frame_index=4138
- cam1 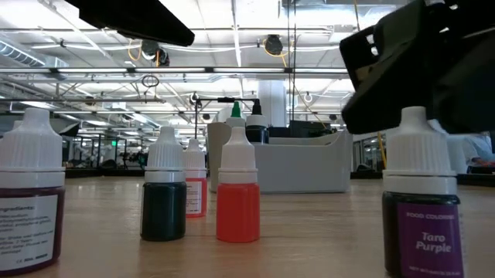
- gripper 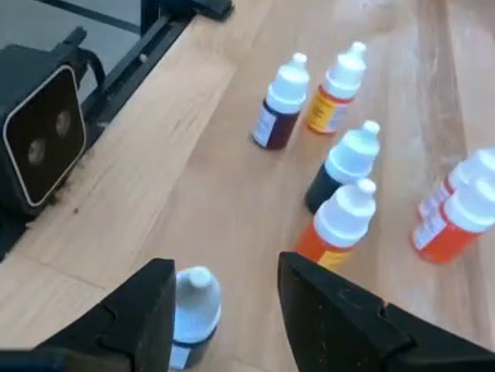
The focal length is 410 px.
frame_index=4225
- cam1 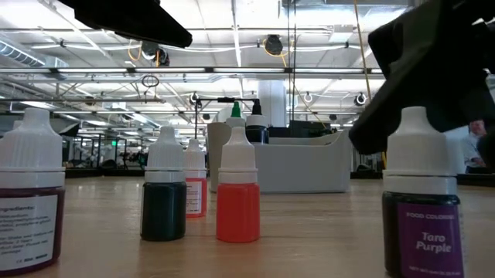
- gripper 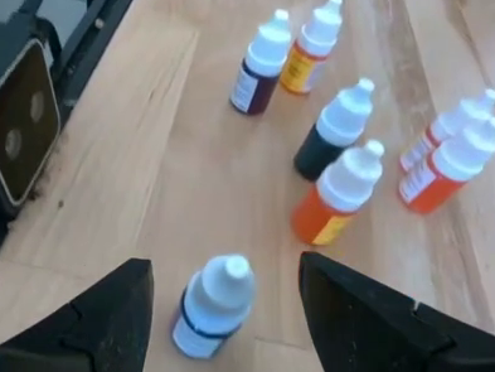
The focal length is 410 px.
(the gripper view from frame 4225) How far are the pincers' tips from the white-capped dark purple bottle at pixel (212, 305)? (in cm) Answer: 1.1 centimeters, roughly.
